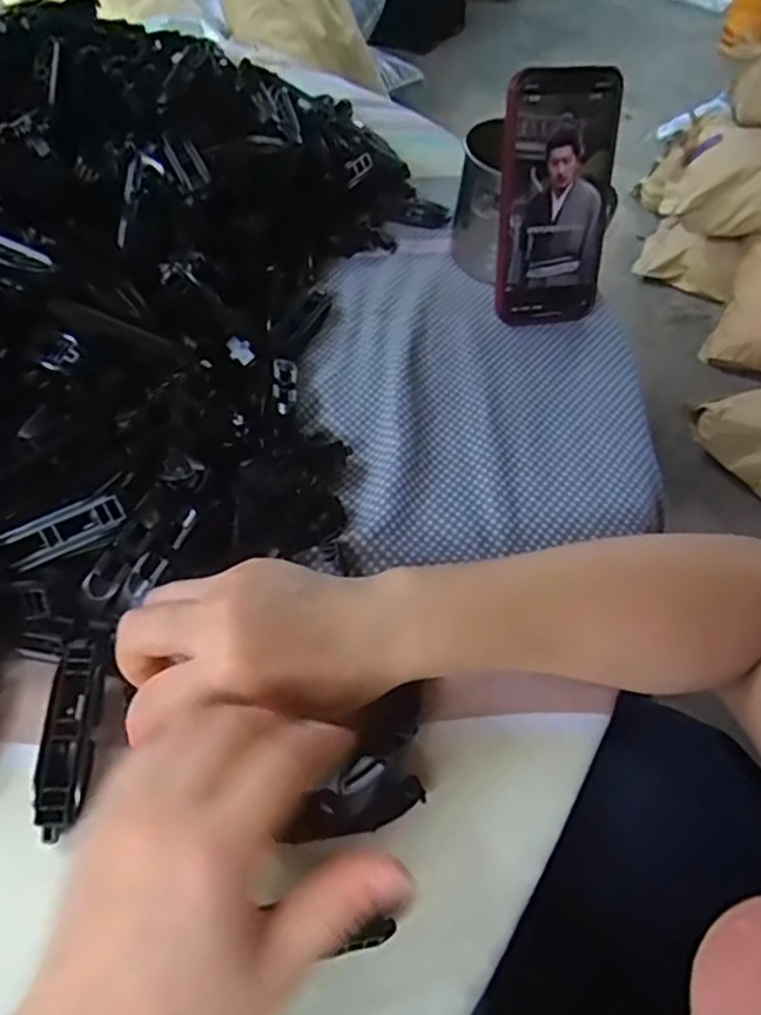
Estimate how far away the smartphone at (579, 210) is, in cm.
46.7
